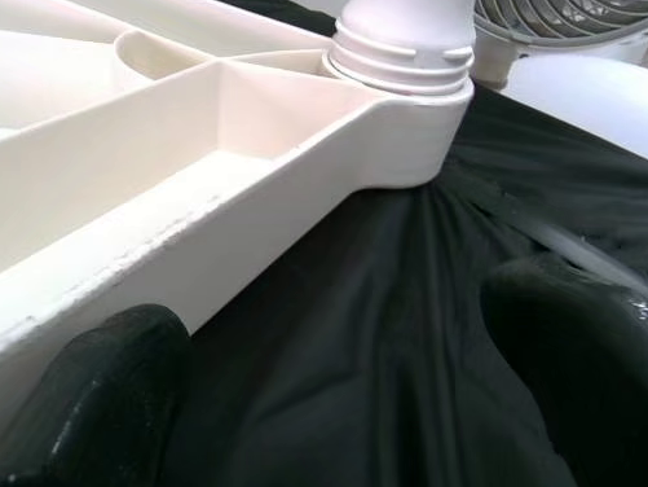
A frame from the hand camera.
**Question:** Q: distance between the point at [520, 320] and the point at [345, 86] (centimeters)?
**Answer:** 13.2

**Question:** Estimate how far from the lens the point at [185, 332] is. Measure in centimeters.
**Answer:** 9.0

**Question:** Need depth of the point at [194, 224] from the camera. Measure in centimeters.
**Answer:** 9.9

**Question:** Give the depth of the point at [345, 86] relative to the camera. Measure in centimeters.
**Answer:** 19.8

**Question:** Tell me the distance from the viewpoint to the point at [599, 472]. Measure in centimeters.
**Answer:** 7.1

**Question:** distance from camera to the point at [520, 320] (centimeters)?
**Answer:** 9.0

